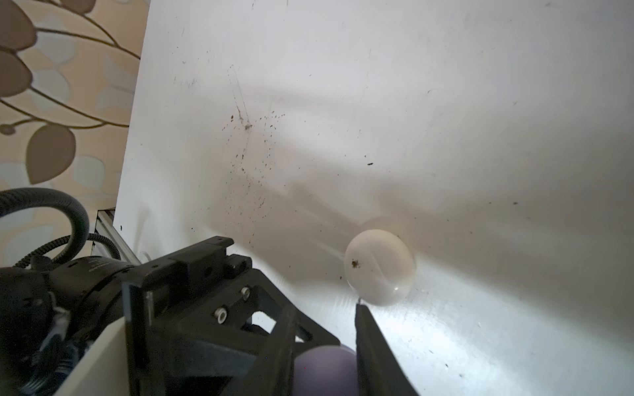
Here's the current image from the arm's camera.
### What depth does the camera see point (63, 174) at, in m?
Estimated at 0.429 meters.

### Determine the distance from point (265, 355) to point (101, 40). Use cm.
Best guess: 62.1 centimeters.

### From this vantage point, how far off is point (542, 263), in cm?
12.2 centimeters or so.

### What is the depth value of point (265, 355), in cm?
It's 6.9 centimeters away.

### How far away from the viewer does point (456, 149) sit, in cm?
Looks like 14.4 centimeters.

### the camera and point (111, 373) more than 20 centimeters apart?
No

